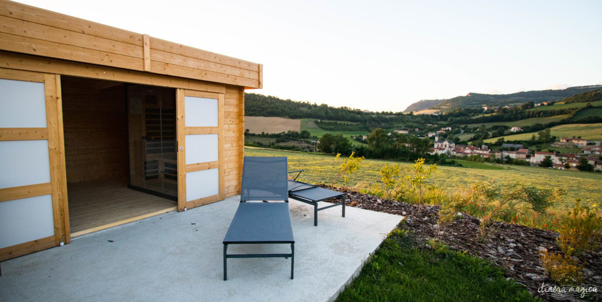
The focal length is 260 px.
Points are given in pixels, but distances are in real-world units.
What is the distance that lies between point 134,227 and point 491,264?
182 inches

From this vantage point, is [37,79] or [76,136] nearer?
[37,79]

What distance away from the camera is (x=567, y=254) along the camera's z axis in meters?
2.68

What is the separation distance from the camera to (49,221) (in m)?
3.06

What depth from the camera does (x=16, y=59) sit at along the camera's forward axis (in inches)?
108

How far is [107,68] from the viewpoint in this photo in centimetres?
341

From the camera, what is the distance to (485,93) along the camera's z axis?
51.7 metres

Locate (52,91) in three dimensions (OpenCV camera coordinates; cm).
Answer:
(-285, -68, 302)

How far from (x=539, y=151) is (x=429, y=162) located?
14879 millimetres

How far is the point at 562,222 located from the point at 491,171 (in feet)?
88.2

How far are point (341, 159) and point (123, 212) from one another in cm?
2201

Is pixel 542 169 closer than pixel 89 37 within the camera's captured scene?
No

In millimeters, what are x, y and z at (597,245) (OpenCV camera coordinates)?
(3454, 1098, 3066)

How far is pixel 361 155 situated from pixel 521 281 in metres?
26.1

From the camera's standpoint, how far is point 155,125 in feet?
21.0

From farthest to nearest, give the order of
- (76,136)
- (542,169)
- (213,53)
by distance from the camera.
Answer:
(542,169), (76,136), (213,53)

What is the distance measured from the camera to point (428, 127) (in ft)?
137

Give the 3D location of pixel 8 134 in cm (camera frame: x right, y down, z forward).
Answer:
(-308, -17, 277)

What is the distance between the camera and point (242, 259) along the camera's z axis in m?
2.90

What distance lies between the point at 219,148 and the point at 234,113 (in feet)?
2.71

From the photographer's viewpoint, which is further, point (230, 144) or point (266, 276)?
point (230, 144)

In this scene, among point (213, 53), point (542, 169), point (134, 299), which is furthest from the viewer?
point (542, 169)

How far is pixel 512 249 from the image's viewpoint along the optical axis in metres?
3.45
